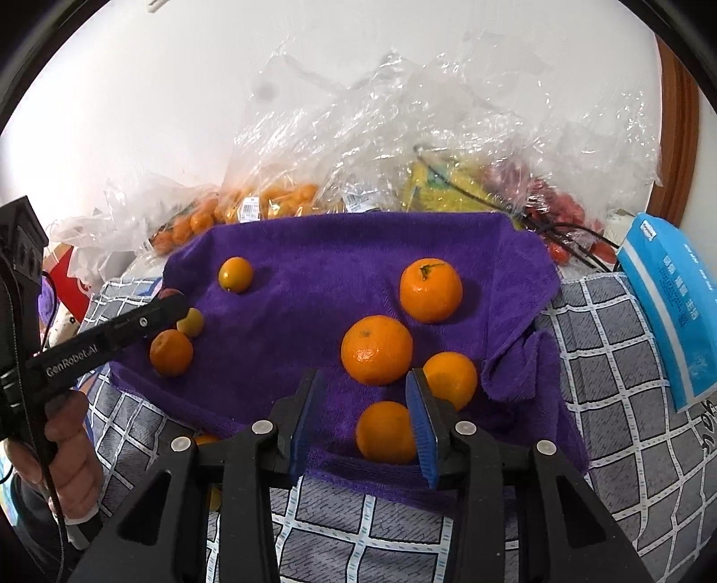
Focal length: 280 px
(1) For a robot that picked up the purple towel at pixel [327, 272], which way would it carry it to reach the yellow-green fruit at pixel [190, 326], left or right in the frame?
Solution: Left
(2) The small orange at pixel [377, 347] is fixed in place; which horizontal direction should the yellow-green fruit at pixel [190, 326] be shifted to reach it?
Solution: Right
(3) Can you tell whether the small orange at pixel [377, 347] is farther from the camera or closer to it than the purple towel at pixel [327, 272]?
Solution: Closer
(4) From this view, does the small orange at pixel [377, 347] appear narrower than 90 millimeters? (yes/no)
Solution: Yes
